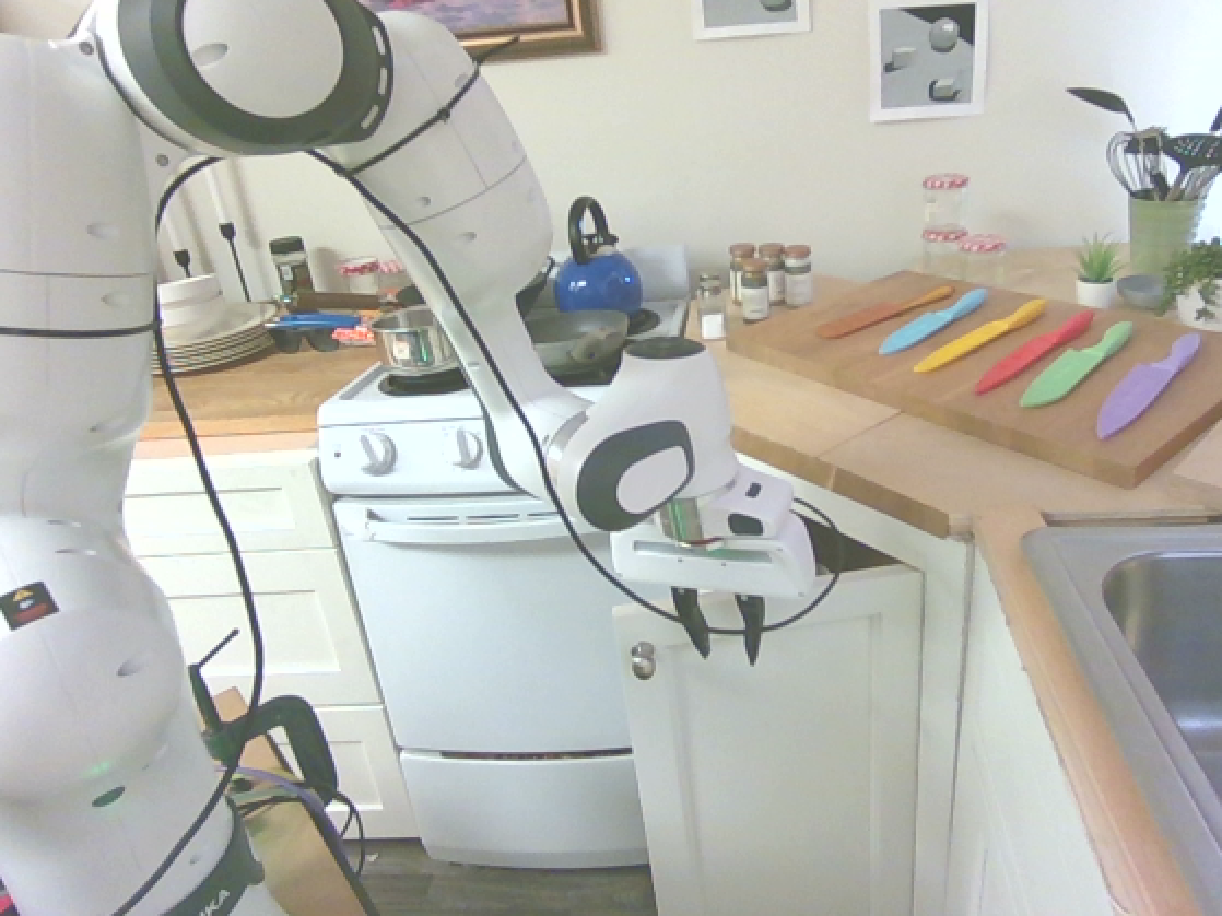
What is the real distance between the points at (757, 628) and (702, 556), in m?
0.096
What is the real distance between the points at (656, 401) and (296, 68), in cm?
36.8
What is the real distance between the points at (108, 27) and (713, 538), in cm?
56.8
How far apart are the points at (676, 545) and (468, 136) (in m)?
0.441
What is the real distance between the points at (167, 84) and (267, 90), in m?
0.041
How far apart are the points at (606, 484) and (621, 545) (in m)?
0.200
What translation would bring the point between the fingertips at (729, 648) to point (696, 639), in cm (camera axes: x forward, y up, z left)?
-0.4, 1.0, 3.4
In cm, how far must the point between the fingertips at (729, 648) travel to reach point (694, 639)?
3.7
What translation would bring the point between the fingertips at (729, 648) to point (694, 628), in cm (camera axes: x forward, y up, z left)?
-1.0, 2.3, 3.6
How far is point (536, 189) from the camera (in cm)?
56.0
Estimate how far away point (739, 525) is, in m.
0.752
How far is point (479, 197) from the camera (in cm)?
53.1
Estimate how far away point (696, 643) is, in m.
0.876
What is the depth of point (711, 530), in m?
0.759
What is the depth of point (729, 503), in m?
0.751
